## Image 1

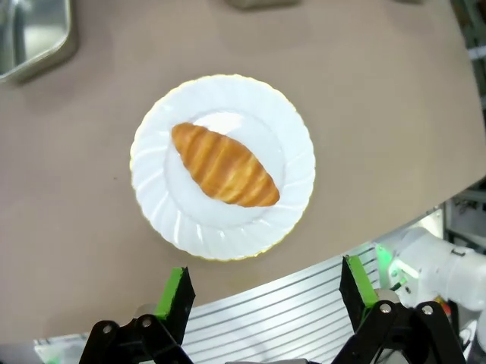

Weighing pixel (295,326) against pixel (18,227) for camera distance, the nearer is pixel (18,227).
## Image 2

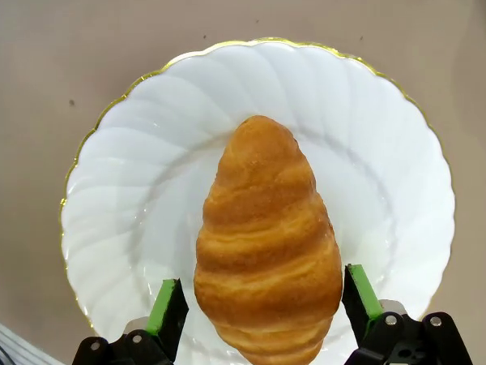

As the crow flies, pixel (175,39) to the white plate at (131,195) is 7.7 cm.
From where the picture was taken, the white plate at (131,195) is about 13.3 cm away.
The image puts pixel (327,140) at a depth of 13.3 cm.
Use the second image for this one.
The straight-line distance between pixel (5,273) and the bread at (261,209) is 18.5 cm.
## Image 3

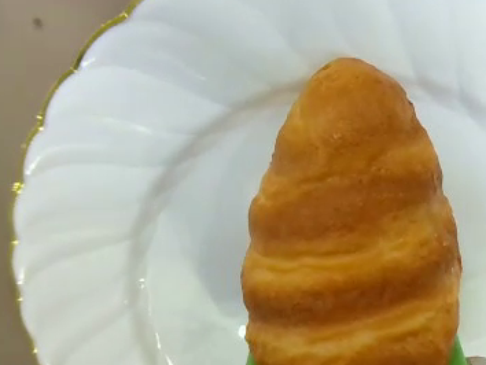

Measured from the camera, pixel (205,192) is 14.3 cm away.
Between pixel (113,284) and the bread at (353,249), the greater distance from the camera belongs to pixel (113,284).
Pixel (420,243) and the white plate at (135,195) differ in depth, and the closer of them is pixel (420,243).
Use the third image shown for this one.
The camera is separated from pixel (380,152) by 10.7 cm.
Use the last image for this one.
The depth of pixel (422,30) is 11.9 cm.
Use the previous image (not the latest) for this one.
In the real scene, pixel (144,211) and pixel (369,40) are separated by 14.2 cm, point to point.
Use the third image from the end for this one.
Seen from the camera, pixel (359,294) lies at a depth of 10.2 cm.
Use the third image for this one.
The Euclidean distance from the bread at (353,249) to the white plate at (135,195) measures 6.7 cm.
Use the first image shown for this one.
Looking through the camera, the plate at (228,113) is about 32.1 cm away.
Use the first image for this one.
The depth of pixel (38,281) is 29.4 cm.
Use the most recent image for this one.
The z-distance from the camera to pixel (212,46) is 12.6 cm.
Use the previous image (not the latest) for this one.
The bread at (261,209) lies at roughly 11.2 cm from the camera.
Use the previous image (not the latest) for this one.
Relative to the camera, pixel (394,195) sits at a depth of 14.0 cm.
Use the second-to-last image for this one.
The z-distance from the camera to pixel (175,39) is 12.5 cm.
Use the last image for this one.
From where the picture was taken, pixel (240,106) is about 13.3 cm away.
